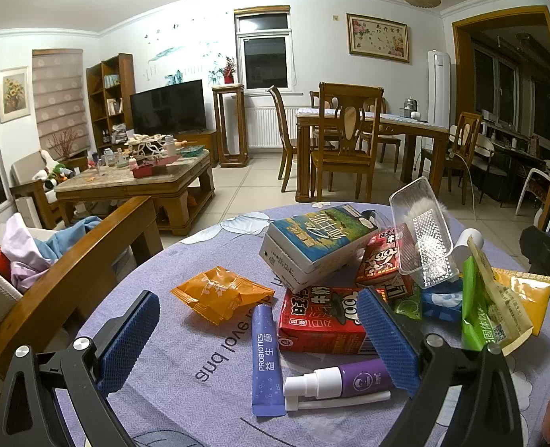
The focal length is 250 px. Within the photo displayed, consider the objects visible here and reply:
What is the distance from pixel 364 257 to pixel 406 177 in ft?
9.765

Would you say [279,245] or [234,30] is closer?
[279,245]

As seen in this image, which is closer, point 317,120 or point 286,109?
point 317,120

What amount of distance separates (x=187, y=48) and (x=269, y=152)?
2123 mm

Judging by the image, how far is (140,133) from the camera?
10.369ft

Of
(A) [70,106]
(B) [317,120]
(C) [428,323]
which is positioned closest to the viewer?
(C) [428,323]

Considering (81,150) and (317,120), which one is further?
(81,150)

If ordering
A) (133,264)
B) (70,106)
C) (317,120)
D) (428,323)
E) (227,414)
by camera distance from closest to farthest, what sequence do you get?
(227,414), (428,323), (133,264), (317,120), (70,106)

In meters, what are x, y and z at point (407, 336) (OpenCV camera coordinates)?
(0.048, 0.040, 0.071)

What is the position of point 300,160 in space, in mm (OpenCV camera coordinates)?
(222, -540, 2058)

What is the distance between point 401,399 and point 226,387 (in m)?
0.131

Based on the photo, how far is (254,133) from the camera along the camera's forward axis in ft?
11.337

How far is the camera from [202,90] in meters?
2.891

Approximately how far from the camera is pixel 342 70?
3031 millimetres

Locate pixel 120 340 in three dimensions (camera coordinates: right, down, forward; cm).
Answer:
(-5.4, 4.2, 6.7)

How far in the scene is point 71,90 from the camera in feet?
7.712

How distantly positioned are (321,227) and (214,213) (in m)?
1.903

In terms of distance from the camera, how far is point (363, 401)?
130 mm

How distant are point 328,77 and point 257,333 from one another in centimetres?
377.2

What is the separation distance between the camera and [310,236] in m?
0.206

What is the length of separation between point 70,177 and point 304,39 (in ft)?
11.944

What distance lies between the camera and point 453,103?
2690 millimetres

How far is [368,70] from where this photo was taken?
2.960 meters
